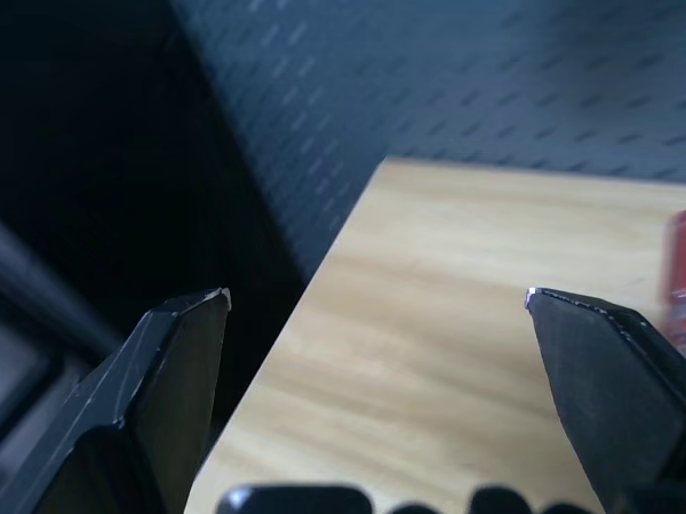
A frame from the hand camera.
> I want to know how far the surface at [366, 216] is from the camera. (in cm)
34.5 centimeters
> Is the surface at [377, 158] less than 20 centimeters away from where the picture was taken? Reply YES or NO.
NO
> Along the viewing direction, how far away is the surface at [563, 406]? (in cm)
8.9 centimeters
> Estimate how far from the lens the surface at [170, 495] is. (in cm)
6.9 centimeters
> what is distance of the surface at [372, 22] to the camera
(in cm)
30.1 centimeters
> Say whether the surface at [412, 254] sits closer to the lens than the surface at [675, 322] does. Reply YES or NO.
NO
